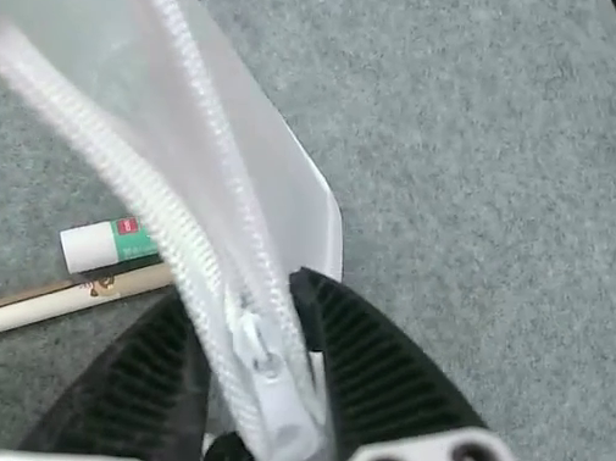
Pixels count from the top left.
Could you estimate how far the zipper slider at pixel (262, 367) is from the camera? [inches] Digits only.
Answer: 4
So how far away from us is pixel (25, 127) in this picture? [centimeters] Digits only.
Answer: 25
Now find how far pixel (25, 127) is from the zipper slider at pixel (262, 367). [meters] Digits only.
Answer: 0.20
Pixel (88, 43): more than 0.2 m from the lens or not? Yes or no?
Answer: No.
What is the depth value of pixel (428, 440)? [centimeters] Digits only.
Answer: 8
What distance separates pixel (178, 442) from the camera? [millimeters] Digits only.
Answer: 85
